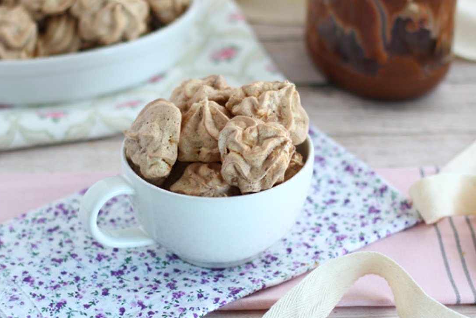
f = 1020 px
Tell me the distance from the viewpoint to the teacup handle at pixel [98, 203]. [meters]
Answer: 0.514 m.
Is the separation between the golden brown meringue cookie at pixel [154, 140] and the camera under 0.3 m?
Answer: No.
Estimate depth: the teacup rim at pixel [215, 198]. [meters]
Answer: 0.500 m.
